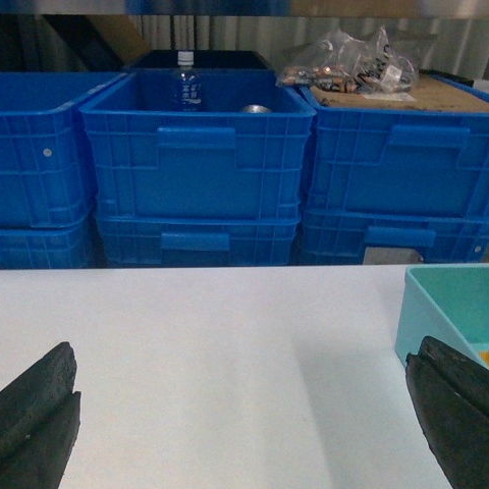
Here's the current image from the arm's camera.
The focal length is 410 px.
How far should the hand move laterally to line up with the blue box at (x=431, y=302)? [m] 0.186 meters right or so.
How far must you still advance to be level with the blue box at (x=431, y=302)? [m] The blue box at (x=431, y=302): 0.213 meters.
